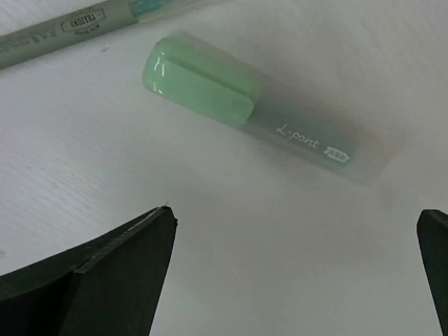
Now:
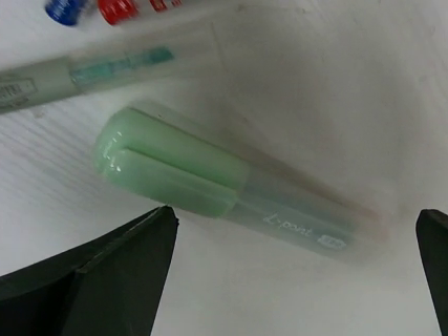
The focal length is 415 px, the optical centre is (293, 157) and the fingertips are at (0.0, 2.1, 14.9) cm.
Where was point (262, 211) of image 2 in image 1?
[275, 122]
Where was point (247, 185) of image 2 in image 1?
[260, 98]
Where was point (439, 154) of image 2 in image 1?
[421, 75]
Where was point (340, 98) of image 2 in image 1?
[329, 24]
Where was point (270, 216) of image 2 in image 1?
[281, 127]
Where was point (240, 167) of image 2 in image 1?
[254, 82]
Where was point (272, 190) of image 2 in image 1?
[281, 105]
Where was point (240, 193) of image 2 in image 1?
[255, 104]
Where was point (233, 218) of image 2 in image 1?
[251, 130]
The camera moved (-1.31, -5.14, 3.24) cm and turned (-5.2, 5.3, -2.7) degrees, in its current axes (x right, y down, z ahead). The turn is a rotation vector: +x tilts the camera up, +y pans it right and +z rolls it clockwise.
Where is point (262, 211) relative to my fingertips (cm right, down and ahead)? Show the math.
Same point in image 1: (275, 122)
Lens distortion: small
With the camera's turn undone = (275, 122) rotated by (5.2, -5.3, 2.7) degrees = (238, 81)
Shift in y = 81 - 211 = -130 px
Pixels from centre = 81 - 157 = -76 px
Depth = (focal length × move down - pixels from centre × move ahead) / shift = (415 × (-5.14) - (-76) × 3.24) / (-130) = (-2133.1 - (-246.24)) / (-130) = -1886.86 / (-130) = 14.5 cm
Right of the camera = (x - centre x) × depth / focal length = (262 - 293) × 14.5 / 415 = -1.1 cm
Down from the camera = (y - centre y) × depth / focal length = (211 - 157) × 14.5 / 415 = 1.9 cm
Offset = (right, down, depth) - fingertips = (-1.1, 1.9, 14.5) - (0.0, 2.1, 14.9) = (-1.1, -0.2, -0.4) cm
Would closing now pinch that exact spot? yes
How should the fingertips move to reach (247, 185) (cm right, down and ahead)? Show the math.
Same point in image 1: (260, 98)
Lens distortion: small
With the camera's turn undone = (260, 98) rotated by (5.2, -5.3, 2.7) degrees = (224, 56)
Shift in y = 56 - 185 = -129 px
Pixels from centre = 56 - 157 = -101 px
Depth = (focal length × move down - pixels from centre × move ahead) / shift = (415 × (-5.14) - (-101) × 3.24) / (-129) = (-2133.1 - (-327.24)) / (-129) = -1805.86 / (-129) = 14.0 cm
Right of the camera = (x - centre x) × depth / focal length = (247 - 293) × 14.0 / 415 = -1.6 cm
Down from the camera = (y - centre y) × depth / focal length = (185 - 157) × 14.0 / 415 = 0.9 cm
Offset = (right, down, depth) - fingertips = (-1.6, 0.9, 14.0) - (0.0, 2.1, 14.9) = (-1.6, -1.2, -0.9) cm
Would closing now pinch that exact spot? maybe
